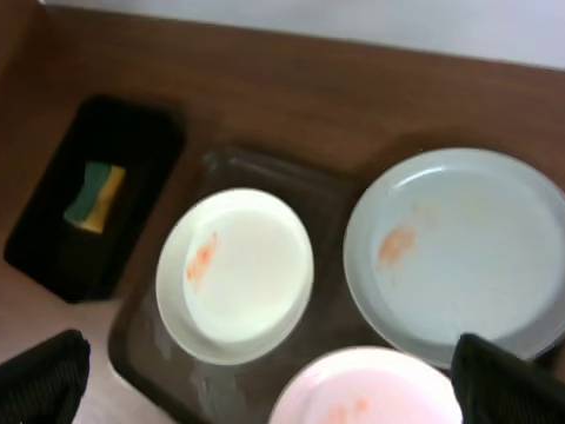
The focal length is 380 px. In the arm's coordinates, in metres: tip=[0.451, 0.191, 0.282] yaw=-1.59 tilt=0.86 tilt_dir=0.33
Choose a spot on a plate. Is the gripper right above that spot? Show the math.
Plate: pixel (466, 249)
Spot straight below the gripper: (382, 355)
Offset right in the picture ~ 0.081 m
Offset up in the picture ~ 0.092 m
Picture right, in the arm's axes = (cos(yaw), sin(yaw)) = (cos(-1.59), sin(-1.59)) = (-0.019, -1.000)
Picture up, in the arm's axes = (-sin(yaw), cos(yaw)) = (1.000, -0.019)
Move = offset right * picture right + offset up * picture up = 0.081 * (-0.019, -1.000) + 0.092 * (1.000, -0.019) = (0.090, -0.083) m
Goal = tip + move = (0.451, 0.191) + (0.090, -0.083) = (0.541, 0.108) m
Length of the move = sqrt(0.090**2 + (-0.083)**2) = 0.122 m
Lined up (within 0.02 m)? 0.122 >= 0.02, so no
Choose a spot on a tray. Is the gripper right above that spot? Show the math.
Tray: pixel (203, 392)
Spot straight below the gripper: (382, 355)
Offset right in the picture ~ -0.189 m
Offset up in the picture ~ -0.038 m
Picture right, in the arm's axes = (cos(yaw), sin(yaw)) = (cos(-1.59), sin(-1.59)) = (-0.019, -1.000)
Picture up, in the arm's axes = (-sin(yaw), cos(yaw)) = (1.000, -0.019)
Move = offset right * picture right + offset up * picture up = -0.189 * (-0.019, -1.000) + (-0.038) * (1.000, -0.019) = (-0.034, 0.190) m
Goal = tip + move = (0.451, 0.191) + (-0.034, 0.190) = (0.417, 0.381) m
Length of the move = sqrt((-0.034)**2 + 0.190**2) = 0.193 m
Lined up (within 0.02 m)? 0.193 >= 0.02, so no
